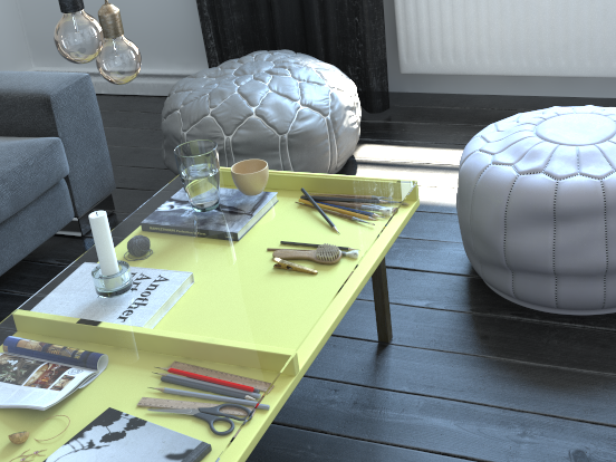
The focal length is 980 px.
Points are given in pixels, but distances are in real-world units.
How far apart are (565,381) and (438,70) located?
184 cm

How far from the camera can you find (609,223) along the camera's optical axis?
7.34 feet

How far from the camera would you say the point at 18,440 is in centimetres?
1126

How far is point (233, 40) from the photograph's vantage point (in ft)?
12.5

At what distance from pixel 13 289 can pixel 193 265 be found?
9037mm

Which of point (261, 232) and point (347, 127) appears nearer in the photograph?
point (347, 127)

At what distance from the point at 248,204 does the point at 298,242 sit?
854mm

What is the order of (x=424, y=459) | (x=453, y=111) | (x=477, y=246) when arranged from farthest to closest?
(x=453, y=111) → (x=477, y=246) → (x=424, y=459)

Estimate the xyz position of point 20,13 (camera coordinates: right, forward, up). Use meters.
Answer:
(-1.30, 4.40, 0.98)

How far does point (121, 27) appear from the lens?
5.16ft

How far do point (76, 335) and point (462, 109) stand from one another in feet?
29.2

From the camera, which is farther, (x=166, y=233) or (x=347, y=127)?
(x=166, y=233)

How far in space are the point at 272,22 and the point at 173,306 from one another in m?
8.29

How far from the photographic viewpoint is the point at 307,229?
11.6 m

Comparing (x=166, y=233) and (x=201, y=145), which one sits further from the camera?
(x=166, y=233)

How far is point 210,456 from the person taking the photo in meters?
10.9

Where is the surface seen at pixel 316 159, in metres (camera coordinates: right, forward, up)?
(0.03, 3.12, 0.23)

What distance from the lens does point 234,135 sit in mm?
3032

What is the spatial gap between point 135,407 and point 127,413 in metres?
0.11

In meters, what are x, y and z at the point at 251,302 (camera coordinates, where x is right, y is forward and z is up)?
(-0.66, 11.49, -0.83)

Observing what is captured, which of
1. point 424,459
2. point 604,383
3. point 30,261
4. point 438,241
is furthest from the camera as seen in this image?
point 30,261

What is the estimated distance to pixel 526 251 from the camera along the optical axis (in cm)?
231

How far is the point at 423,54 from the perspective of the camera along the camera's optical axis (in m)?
3.75
